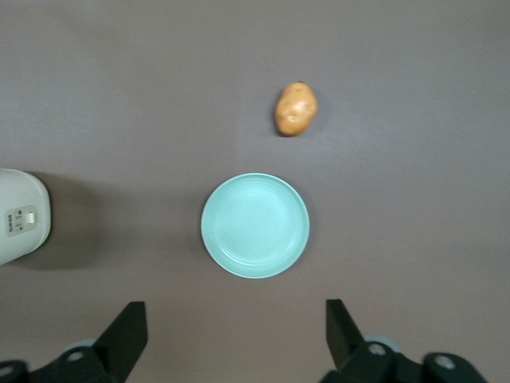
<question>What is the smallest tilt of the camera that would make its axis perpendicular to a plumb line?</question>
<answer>84 deg</answer>
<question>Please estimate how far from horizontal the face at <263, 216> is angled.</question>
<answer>0 deg</answer>
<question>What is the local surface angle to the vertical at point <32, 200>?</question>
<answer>2 deg</answer>
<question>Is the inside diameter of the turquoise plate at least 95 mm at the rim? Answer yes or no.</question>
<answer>yes</answer>
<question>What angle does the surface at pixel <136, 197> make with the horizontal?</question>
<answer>0 deg</answer>
